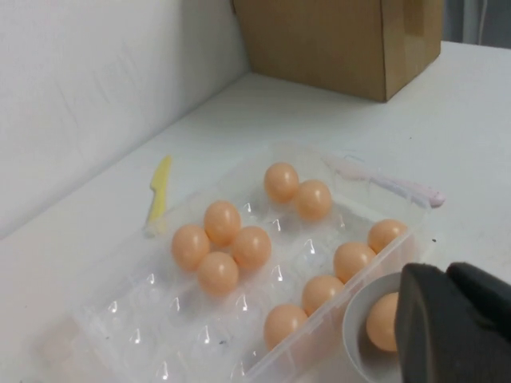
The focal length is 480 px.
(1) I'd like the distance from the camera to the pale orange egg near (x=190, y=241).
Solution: approx. 20.2 in
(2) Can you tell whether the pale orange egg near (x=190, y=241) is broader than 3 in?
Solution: no
